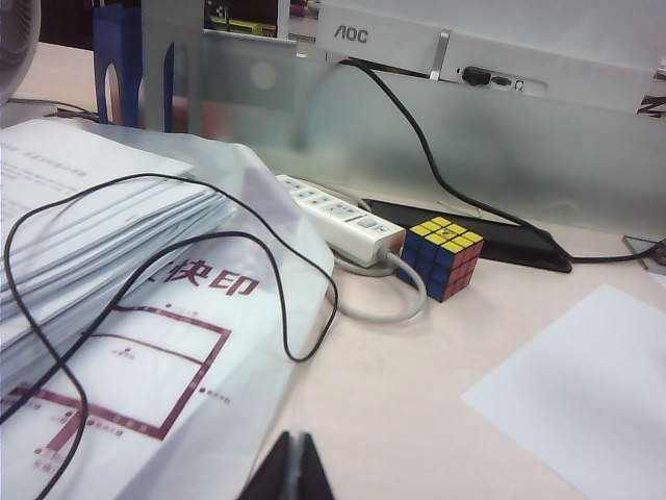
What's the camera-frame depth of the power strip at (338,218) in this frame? 50.1 centimeters
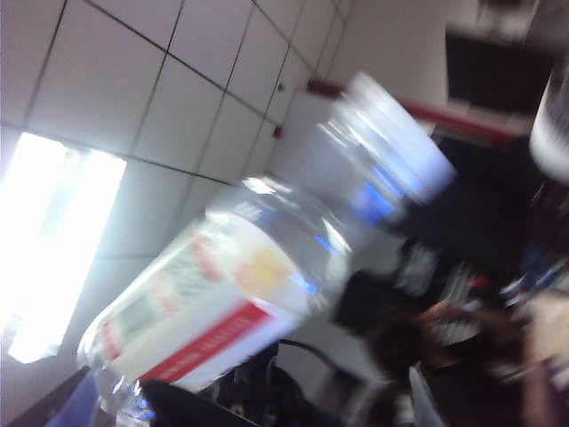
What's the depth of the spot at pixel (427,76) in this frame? 294.5 centimeters
